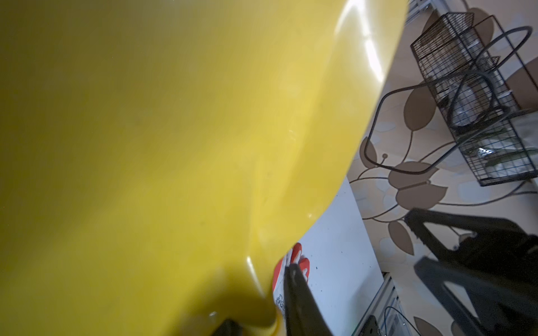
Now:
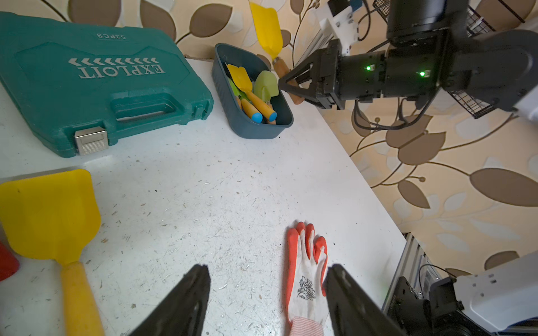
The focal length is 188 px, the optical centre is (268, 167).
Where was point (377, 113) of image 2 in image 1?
[386, 150]
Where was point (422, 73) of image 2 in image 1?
moved
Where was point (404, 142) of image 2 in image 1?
[405, 185]
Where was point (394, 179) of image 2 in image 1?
[387, 217]
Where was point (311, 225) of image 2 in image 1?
[299, 245]
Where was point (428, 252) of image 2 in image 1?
[401, 297]
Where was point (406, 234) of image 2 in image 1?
[385, 274]
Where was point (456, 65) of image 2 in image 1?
moved
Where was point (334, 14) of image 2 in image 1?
moved
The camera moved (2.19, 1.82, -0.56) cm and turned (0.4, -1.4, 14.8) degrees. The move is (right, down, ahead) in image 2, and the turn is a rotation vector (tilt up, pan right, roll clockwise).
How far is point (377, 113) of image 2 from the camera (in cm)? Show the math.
Same point in image 1: (386, 150)
Lens distortion: small
With the camera's turn undone = (386, 150) rotated by (-0.4, 1.4, -14.8) degrees = (384, 120)
Disparity in x = 384 − 377 = 7 px, too small to triangulate
Depth ≈ 66.0 cm
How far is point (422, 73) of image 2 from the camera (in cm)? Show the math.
Same point in image 1: it moved, so can't triangulate
Depth ≈ 22.4 cm
